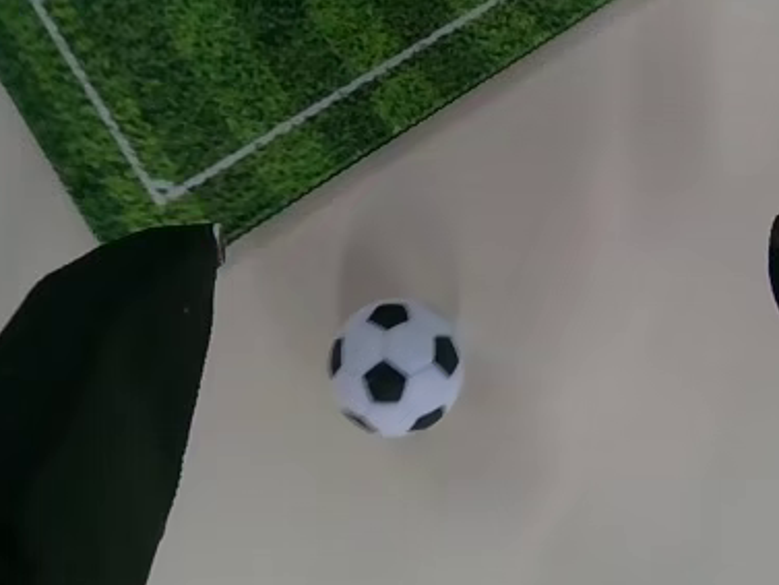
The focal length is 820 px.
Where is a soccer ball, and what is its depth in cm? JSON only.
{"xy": [395, 366], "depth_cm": 12.7}
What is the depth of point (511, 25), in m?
0.167
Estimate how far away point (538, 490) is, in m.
0.141
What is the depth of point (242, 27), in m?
0.158
